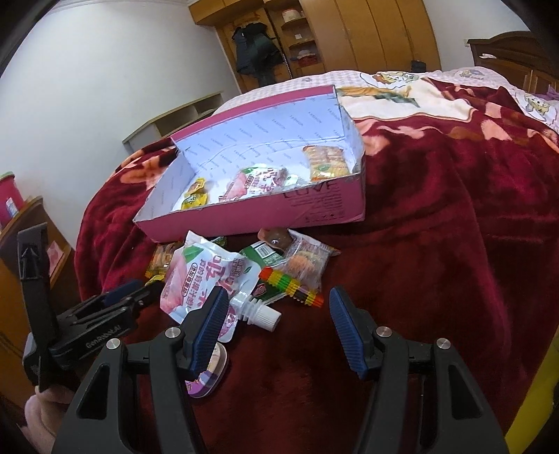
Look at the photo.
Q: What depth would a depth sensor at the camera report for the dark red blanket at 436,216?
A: It's about 0.143 m away.
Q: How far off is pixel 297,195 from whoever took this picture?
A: 0.168 m from the camera.
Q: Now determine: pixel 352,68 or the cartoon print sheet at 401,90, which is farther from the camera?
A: Pixel 352,68 sits farther back.
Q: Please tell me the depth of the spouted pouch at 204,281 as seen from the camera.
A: I'd estimate 0.146 m.
